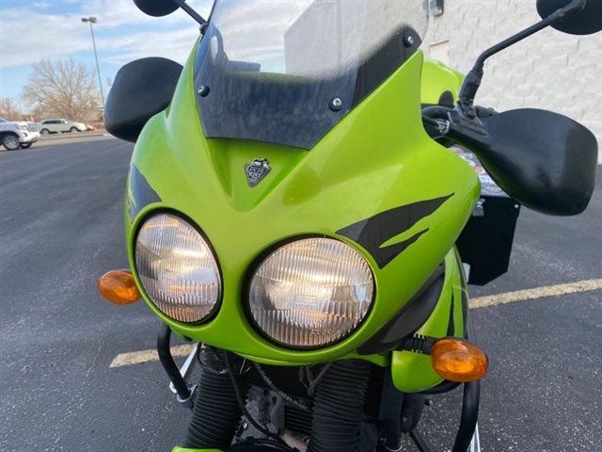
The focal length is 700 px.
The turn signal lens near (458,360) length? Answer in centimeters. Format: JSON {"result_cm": 7.5}
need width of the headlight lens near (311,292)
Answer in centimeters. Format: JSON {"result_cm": 14.7}
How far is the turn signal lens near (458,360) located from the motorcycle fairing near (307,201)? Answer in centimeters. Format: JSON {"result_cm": 29.8}
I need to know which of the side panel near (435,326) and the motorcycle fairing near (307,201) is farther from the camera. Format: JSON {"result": "side panel"}
